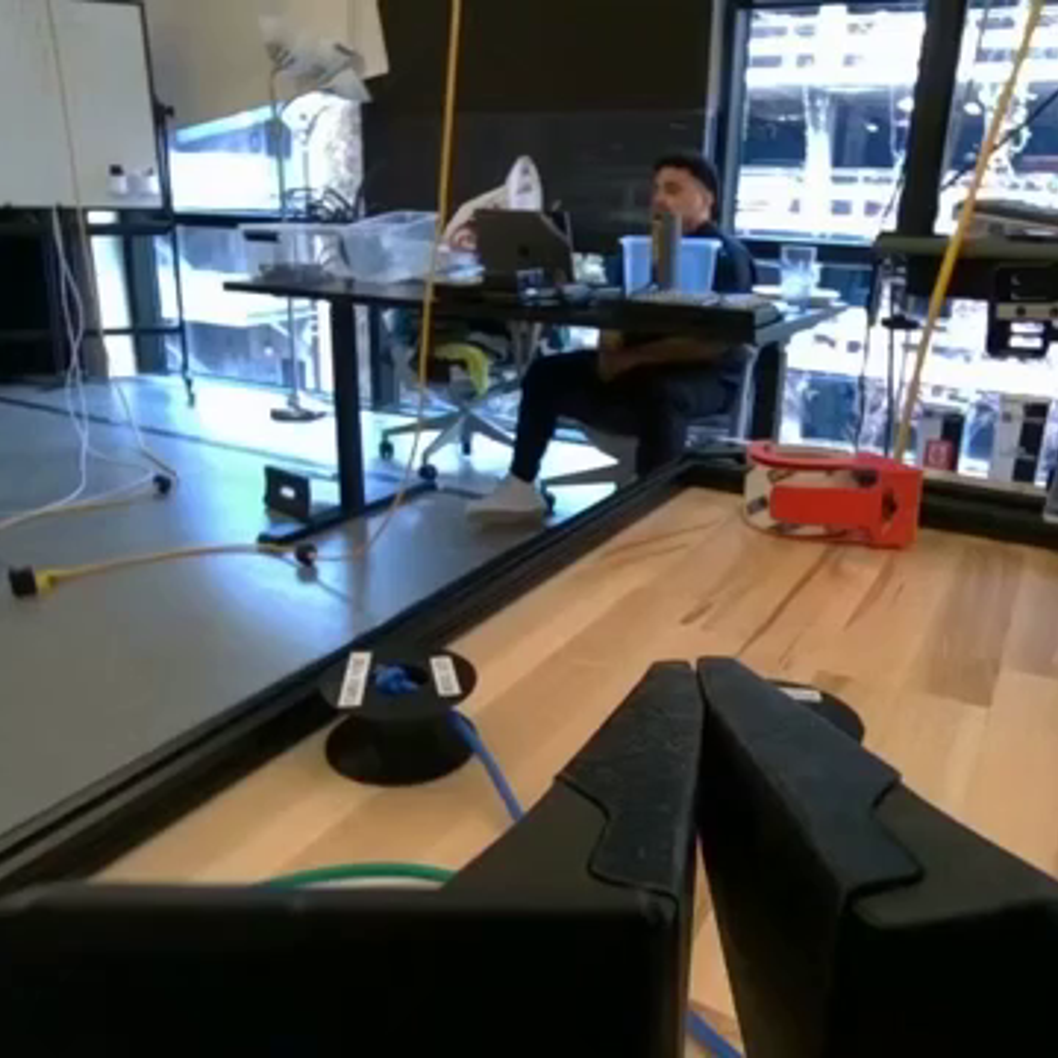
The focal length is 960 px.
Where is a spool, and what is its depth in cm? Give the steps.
Location: (395, 745)
Edges: (398, 650), (398, 786)
Size in the image = 786 - 650 = 136 px
Actual size ≈ 6.2 cm
Depth = focal length × actual size / size in the image = 960 × 6.2 / 136 = 43.8 cm
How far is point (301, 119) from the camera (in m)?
4.183
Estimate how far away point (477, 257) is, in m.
2.764
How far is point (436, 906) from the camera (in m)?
0.036
